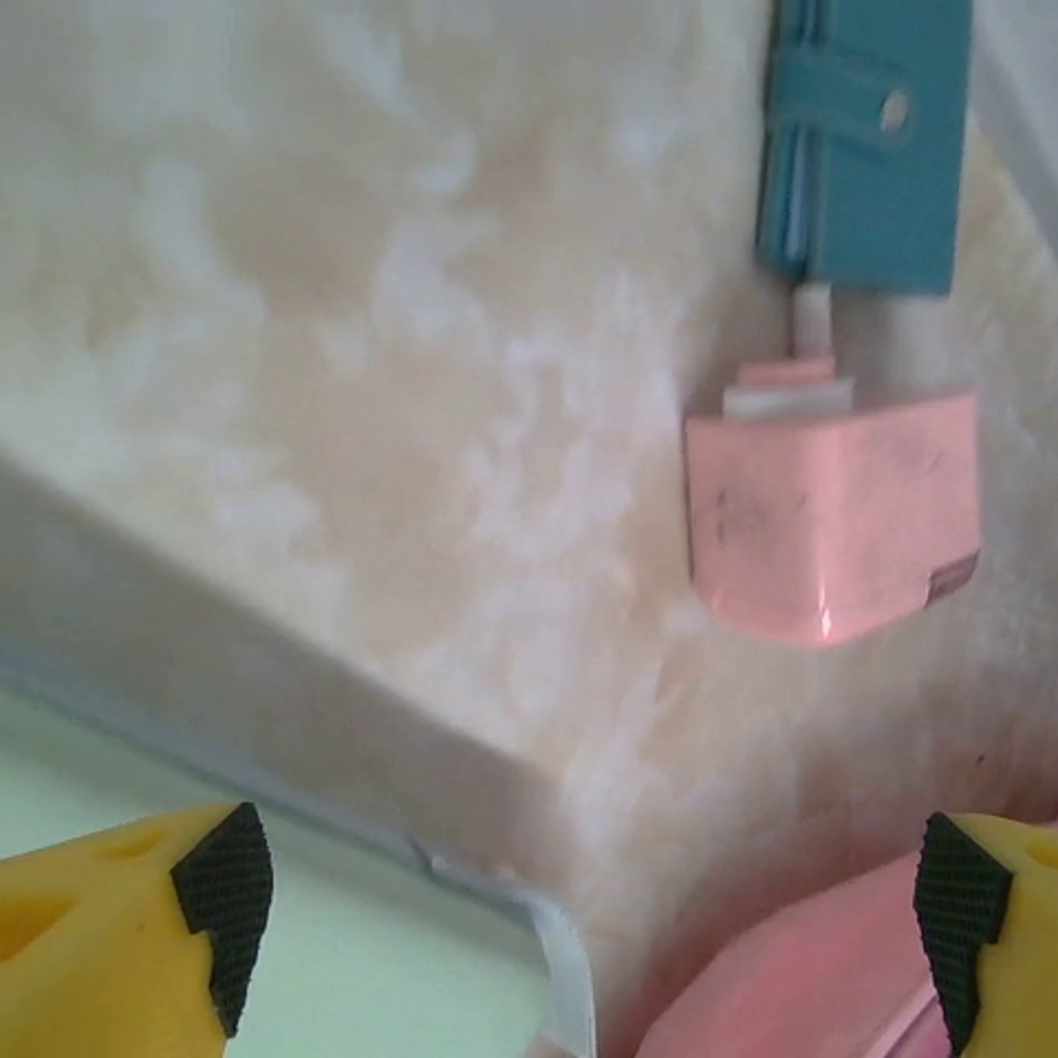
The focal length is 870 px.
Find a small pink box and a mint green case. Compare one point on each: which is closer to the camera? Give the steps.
Small pink box: at (834, 505), depth ≈ 22.0 cm
Mint green case: at (338, 970), depth ≈ 17.1 cm
Comparison: 17.1 < 22.0
Answer: mint green case
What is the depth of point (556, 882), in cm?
25.3
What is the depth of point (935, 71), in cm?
27.3
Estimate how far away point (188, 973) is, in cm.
7.7
